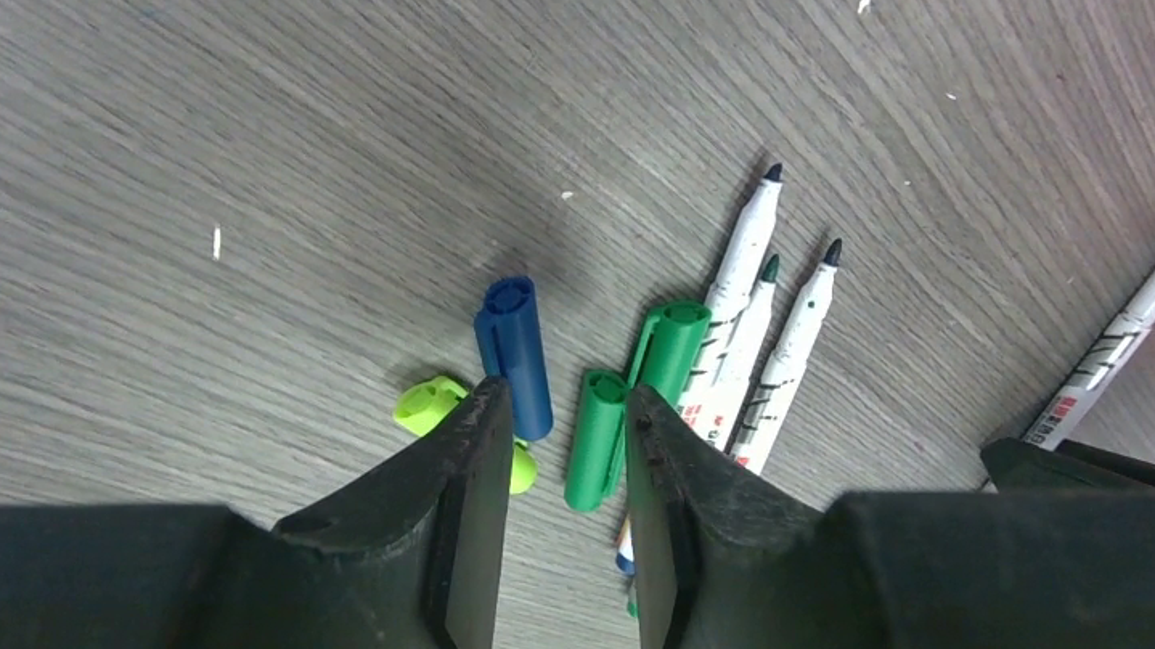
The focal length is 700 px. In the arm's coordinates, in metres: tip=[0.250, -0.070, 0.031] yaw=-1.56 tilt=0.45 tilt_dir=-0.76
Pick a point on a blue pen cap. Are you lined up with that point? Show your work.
Blue pen cap: pixel (508, 317)
Where the gripper would land: (549, 365)
Error right in the picture ≈ -0.009 m
Error up in the picture ≈ 0.016 m
Picture right, in the arm's axes = (cos(yaw), sin(yaw)) = (cos(-1.56), sin(-1.56)) = (0.011, -1.000)
Picture up, in the arm's axes = (-sin(yaw), cos(yaw)) = (1.000, 0.011)
Move = error right × picture right + error up × picture up = -0.009 × (0.011, -1.000) + 0.016 × (1.000, 0.011) = (0.016, 0.009) m
Target = tip + move = (0.250, -0.070) + (0.016, 0.009) = (0.266, -0.061) m
Distance to move = √(0.016² + 0.009²) = 0.018 m
Lined up (within 0.02 m)? 0.018 < 0.02, so yes
